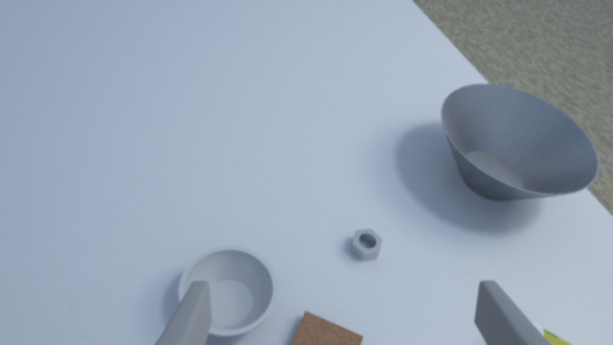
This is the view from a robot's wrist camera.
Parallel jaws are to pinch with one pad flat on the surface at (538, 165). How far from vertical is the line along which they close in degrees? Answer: 55 deg.
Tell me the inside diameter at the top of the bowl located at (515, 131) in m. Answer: 0.199 meters.
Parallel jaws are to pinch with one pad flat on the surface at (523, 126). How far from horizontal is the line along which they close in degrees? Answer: 35 deg.
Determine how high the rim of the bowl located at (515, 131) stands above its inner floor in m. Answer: 0.079 meters.
